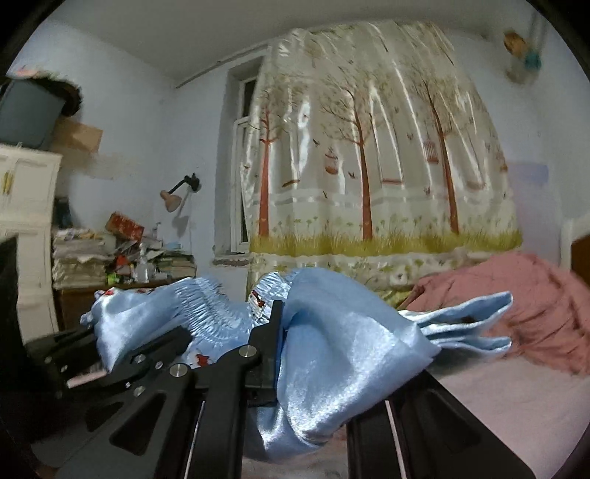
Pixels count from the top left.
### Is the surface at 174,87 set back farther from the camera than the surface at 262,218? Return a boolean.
True

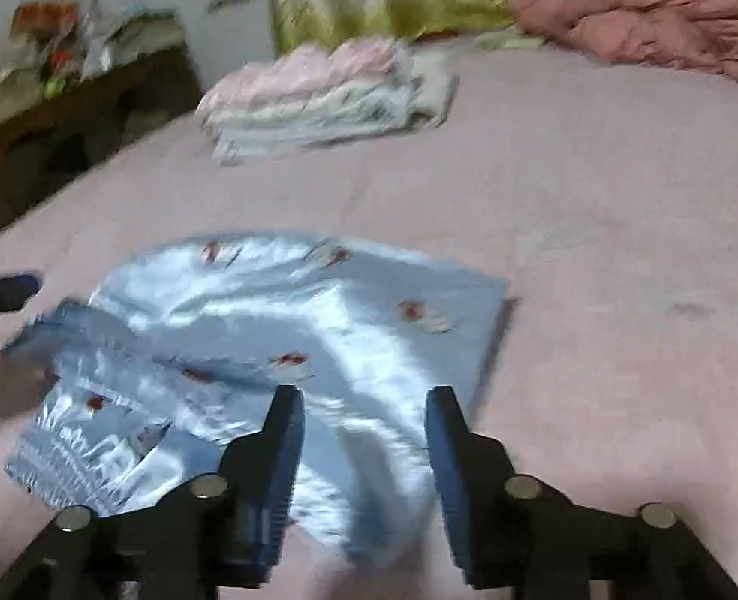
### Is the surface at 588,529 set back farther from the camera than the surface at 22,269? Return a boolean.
False

